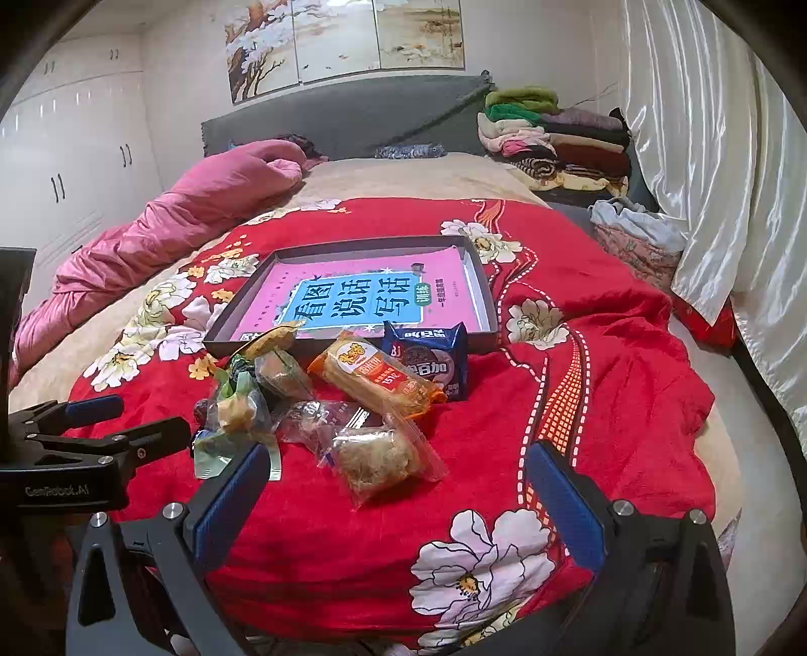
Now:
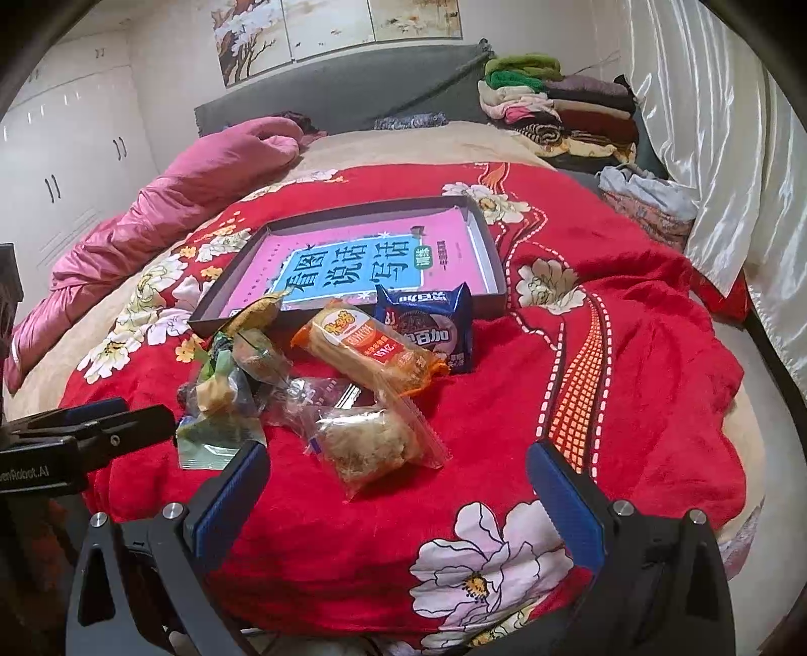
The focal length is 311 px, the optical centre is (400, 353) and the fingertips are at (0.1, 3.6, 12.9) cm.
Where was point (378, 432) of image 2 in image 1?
[386, 448]
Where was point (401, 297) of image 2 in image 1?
[406, 333]
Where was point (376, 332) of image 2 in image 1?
[383, 363]
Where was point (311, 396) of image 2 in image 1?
[325, 417]
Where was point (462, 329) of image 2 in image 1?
[458, 363]
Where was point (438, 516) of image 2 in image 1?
[436, 522]
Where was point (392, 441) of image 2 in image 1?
[399, 457]
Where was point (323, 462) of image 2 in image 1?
[336, 475]
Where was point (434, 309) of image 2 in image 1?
[435, 345]
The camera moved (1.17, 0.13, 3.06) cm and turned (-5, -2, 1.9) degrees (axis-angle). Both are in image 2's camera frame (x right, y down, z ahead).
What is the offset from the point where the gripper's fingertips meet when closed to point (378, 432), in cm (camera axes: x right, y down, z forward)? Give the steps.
Match in image 1: (386, 448)
Lens distortion: small
Corrected for the turn = (386, 448) rotated by (5, 2, -1.9) degrees = (400, 419)
Shift in x = 400 - 378 = 22 px
Pixels from centre = 400 - 400 = 0 px
Depth = (focal length × move right - pixels from centre × move ahead) / shift = (311 × 1.17 - 0 × 3.06) / 22 = (363.87 - 0) / 22 = 363.87 / 22 = 16.5 cm
Right of the camera = (x - centre x) × depth / focal length = (378 - 400) × 16.5 / 311 = -1.2 cm
Down from the camera = (y - centre y) × depth / focal length = (432 - 353) × 16.5 / 311 = 4.2 cm
From the fingertips = (right, down, depth) - fingertips = (-1.2, 4.2, 16.5) - (0.1, 3.6, 12.9) = (-1.3, 0.6, 3.6) cm
Between the fingers? no
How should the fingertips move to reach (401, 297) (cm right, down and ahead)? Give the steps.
Match in image 1: (406, 333)
Lens distortion: small
Corrected for the turn = (406, 333) rotated by (5, 2, -1.9) degrees = (416, 305)
Shift in x = 416 - 401 = 15 px
Pixels from centre = 416 - 400 = 16 px
Depth = (focal length × move right - pixels from centre × move ahead) / shift = (311 × 1.17 - 16 × 3.06) / 15 = (363.87 - 48.96) / 15 = 314.91 / 15 = 21.0 cm
Right of the camera = (x - centre x) × depth / focal length = (401 - 400) × 21.0 / 311 = 0.1 cm
Down from the camera = (y - centre y) × depth / focal length = (297 - 353) × 21.0 / 311 = -3.8 cm
From the fingertips = (right, down, depth) - fingertips = (0.1, -3.8, 21.0) - (0.1, 3.6, 12.9) = (0.0, -7.4, 8.1) cm
Between the fingers? no
